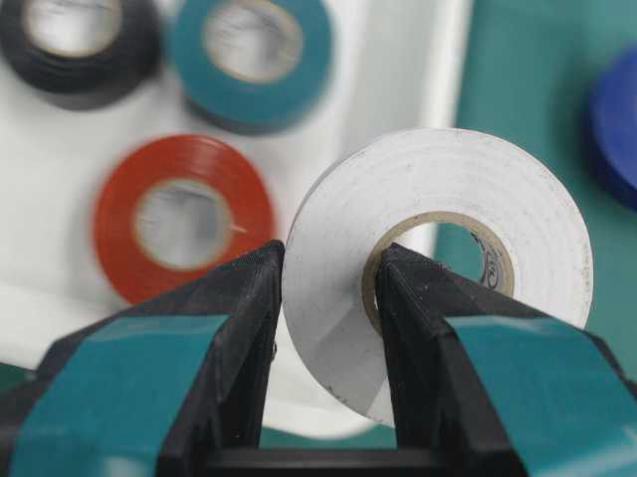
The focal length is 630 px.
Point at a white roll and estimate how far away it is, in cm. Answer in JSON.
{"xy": [470, 179], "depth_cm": 13.2}
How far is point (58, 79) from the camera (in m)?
0.258
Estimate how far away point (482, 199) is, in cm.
13.3
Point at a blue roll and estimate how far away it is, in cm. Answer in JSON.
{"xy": [251, 59], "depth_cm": 27.0}
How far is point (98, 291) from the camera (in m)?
0.256
